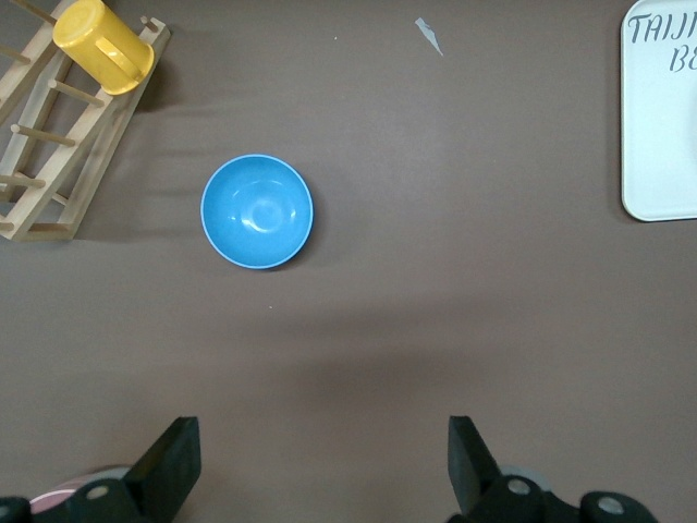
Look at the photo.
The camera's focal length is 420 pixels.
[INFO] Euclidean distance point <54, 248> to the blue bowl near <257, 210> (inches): 11.5
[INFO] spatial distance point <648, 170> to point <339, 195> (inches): 15.4
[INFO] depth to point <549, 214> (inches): 21.2
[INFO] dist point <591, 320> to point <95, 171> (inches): 26.7
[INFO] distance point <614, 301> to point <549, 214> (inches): 5.6
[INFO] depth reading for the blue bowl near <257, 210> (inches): 21.4
